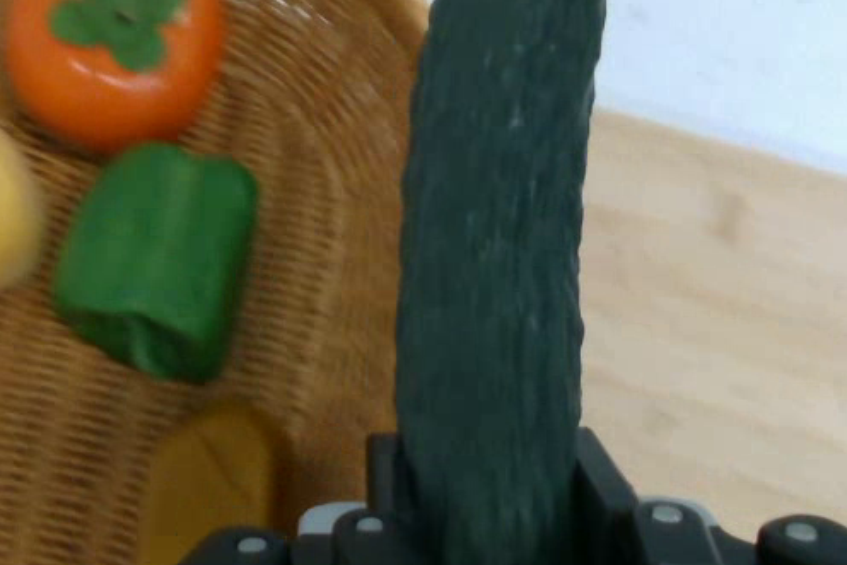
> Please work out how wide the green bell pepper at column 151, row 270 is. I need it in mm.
64mm.
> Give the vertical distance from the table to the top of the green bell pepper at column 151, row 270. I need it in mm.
67mm.
